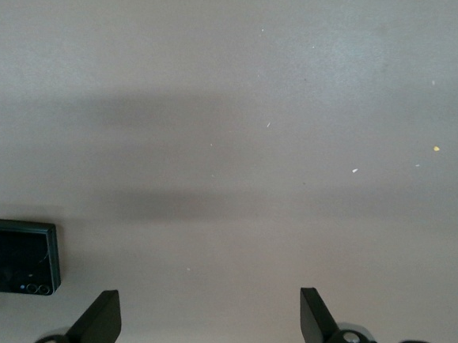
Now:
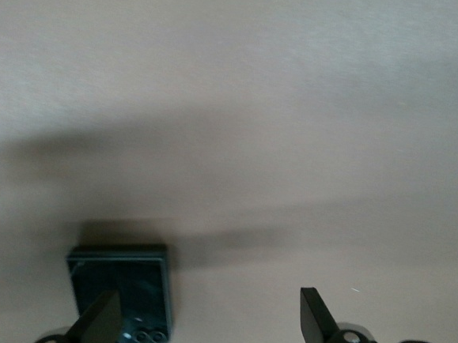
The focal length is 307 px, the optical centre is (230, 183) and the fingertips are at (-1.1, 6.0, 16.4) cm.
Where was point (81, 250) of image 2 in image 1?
out of view
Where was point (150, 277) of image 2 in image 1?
[39, 245]
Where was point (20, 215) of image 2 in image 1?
out of view
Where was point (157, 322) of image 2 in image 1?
[44, 278]
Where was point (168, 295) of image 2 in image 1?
[53, 260]
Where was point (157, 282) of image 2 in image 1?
[44, 249]
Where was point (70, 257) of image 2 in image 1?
out of view
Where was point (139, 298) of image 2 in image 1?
[31, 259]
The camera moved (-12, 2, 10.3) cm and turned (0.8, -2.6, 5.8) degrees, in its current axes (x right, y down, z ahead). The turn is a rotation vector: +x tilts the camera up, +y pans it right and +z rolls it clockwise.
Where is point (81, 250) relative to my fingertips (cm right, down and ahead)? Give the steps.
In image 1: out of view, so can't triangulate
Depth ≈ 22.9 cm
Right of the camera = (x − centre x) × depth ÷ focal length = (81 − 230) × 22.9 ÷ 307 = -11.1 cm
Down from the camera = (y − centre y) × depth ÷ focal length = (250 − 183) × 22.9 ÷ 307 = 5.0 cm
Offset = (right, down, depth) − fingertips = (-11.1, 5.0, 22.9) − (-1.1, 6.0, 16.4) = (-10.0, -1.0, 6.5) cm
Between the fingers? no
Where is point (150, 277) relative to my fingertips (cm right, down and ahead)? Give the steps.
In image 1: (39, 245)
Lens distortion: small
Without the rotation = (39, 245) rotated by (-0.8, 2.6, -5.8) degrees = (64, 266)
Parallax in x = 64 − 150 = -86 px
Pixels from centre = 64 − 230 = -166 px
Depth = (focal length × move right − pixels from centre × move ahead) ÷ parallax = (307 × (-12) − (-166) × 10.3) ÷ (-86) = (-3684 − (-1709.8)) ÷ (-86) = -1974.2 ÷ (-86) = 23.0 cm
Right of the camera = (x − centre x) × depth ÷ focal length = (150 − 230) × 23.0 ÷ 307 = -6.0 cm
Down from the camera = (y − centre y) × depth ÷ focal length = (277 − 183) × 23.0 ÷ 307 = 7.0 cm
Offset = (right, down, depth) − fingertips = (-6.0, 7.0, 23.0) − (-1.1, 6.0, 16.4) = (-4.9, 1.0, 6.6) cm
Between the fingers? no
